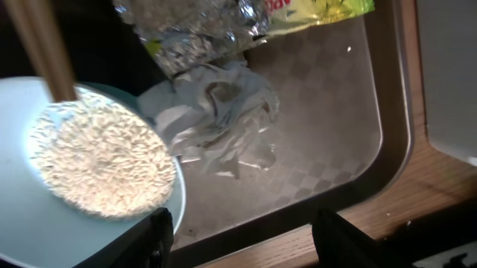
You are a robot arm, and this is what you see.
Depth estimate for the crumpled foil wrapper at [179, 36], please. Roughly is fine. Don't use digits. Twelve centimetres
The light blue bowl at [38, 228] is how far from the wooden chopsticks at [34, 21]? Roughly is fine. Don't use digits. Thirteen centimetres
